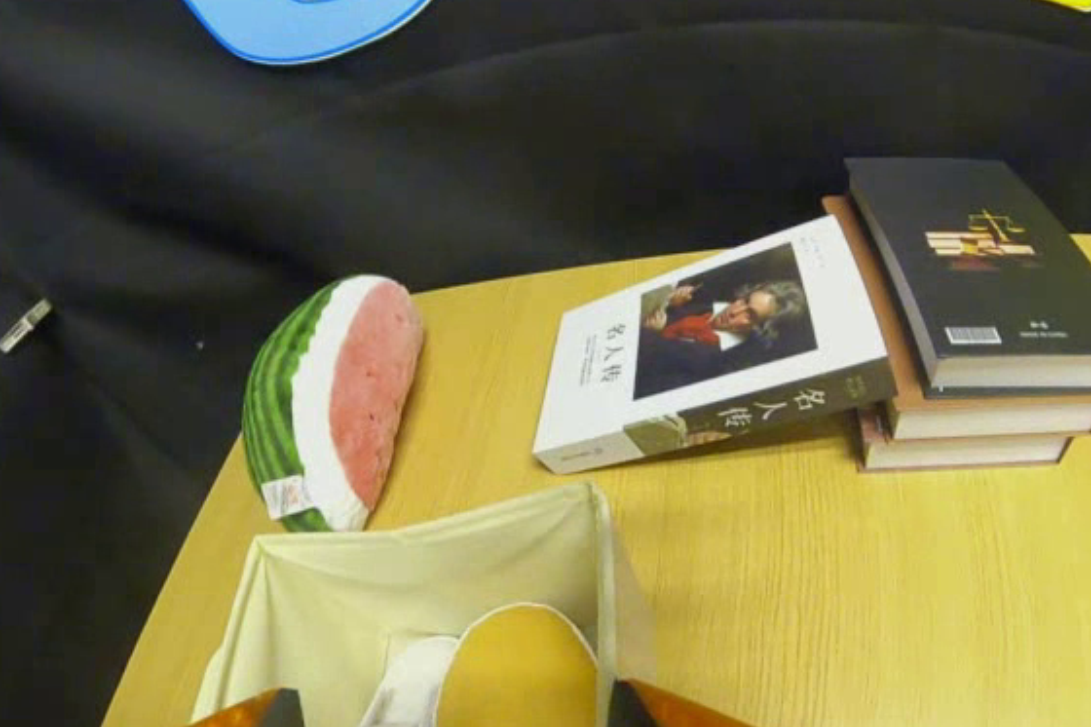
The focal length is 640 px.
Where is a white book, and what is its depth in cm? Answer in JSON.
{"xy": [737, 347], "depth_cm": 40.0}
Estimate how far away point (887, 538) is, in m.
0.345
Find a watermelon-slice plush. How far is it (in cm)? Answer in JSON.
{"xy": [330, 377], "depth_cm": 53.0}
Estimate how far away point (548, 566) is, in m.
0.308
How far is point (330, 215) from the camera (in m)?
0.731
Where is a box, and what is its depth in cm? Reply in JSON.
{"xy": [347, 595], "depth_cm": 35.0}
